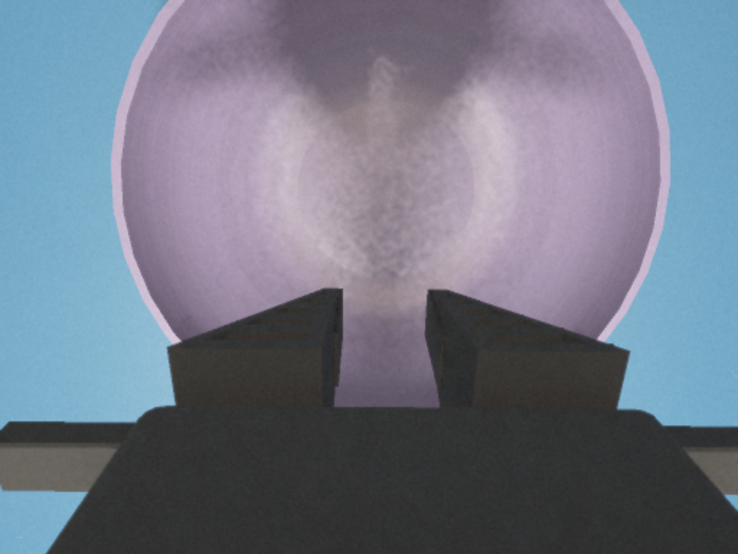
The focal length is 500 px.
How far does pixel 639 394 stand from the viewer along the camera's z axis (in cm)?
23.6

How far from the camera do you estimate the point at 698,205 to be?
0.204 meters

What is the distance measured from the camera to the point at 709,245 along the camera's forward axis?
0.211 metres

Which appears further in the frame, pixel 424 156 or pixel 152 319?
pixel 152 319

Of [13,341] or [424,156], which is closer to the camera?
[424,156]

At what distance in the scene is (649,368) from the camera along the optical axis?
23.1 cm

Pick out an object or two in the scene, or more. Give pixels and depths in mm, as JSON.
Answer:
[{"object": "bowl", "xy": [391, 168], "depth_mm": 194}]

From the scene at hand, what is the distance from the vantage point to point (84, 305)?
218 mm

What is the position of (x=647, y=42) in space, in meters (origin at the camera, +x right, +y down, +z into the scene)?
(0.103, -0.086, 0.183)

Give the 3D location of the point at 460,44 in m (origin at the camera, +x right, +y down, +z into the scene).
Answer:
(0.032, -0.081, 0.173)

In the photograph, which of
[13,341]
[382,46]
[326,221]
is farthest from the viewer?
[13,341]

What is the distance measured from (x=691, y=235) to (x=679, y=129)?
0.149 feet

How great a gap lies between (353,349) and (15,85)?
16.5 cm

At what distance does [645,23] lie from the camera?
0.593 feet

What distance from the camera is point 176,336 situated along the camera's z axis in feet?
0.567

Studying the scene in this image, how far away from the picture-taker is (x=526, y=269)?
0.653ft

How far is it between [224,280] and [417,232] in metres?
0.080

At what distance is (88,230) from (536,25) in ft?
0.614
